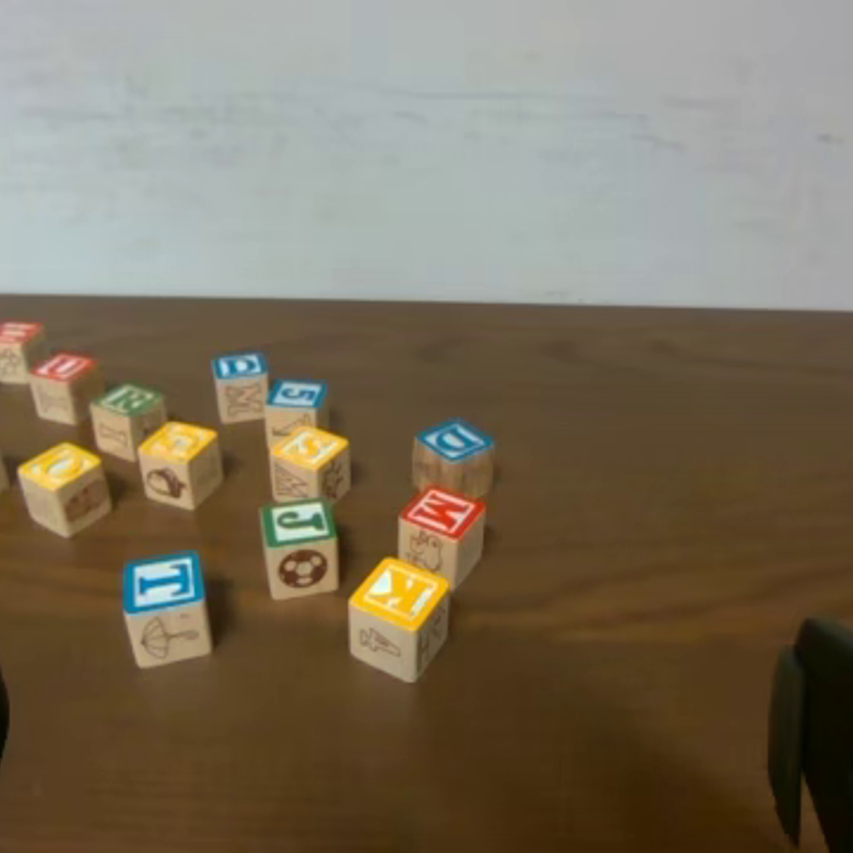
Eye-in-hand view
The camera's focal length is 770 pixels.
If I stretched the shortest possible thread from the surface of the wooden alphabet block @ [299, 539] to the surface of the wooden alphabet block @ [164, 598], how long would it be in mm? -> 26
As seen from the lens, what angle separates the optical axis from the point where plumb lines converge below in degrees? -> 58
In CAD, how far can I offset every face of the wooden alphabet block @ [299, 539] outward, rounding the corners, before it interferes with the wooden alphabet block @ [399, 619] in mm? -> 30
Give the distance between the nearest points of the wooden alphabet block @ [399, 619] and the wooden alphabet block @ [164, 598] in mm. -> 54
